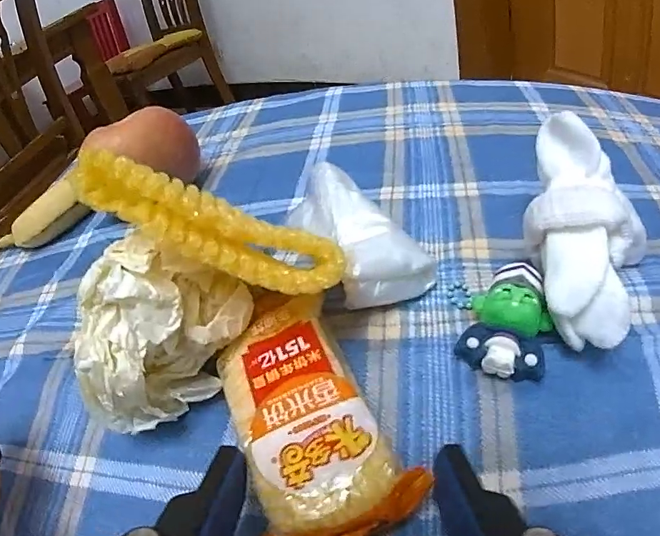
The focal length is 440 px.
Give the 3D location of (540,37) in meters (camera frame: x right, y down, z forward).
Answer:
(0.678, -0.801, 1.198)

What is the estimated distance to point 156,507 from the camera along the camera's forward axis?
0.123 meters

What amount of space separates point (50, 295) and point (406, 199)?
0.686ft

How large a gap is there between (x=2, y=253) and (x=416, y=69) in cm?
134.8

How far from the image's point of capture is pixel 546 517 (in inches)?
3.87

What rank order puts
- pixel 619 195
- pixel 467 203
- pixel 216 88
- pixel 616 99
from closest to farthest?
pixel 619 195
pixel 467 203
pixel 616 99
pixel 216 88

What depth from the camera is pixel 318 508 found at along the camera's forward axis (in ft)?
0.320

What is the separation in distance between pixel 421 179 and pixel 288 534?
0.184 meters

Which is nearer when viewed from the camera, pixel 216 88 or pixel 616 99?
pixel 616 99

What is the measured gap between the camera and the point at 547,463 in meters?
0.110

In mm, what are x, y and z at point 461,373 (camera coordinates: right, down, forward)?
(44, 35, 139)

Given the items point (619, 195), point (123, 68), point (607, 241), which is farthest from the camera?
point (123, 68)

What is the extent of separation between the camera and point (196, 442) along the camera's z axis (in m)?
0.139

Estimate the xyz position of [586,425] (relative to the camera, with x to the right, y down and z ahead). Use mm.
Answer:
(82, 47, 116)

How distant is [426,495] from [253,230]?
9.0 cm

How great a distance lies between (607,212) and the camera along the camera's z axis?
12.8cm

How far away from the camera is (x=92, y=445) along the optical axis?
145 millimetres

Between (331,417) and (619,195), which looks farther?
(619,195)

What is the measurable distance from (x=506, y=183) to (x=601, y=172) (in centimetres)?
7.8

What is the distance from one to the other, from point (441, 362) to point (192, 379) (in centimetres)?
8.7

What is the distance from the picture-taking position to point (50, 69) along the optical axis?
786mm

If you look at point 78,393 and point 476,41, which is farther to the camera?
point 476,41

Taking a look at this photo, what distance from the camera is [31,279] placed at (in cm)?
24.6
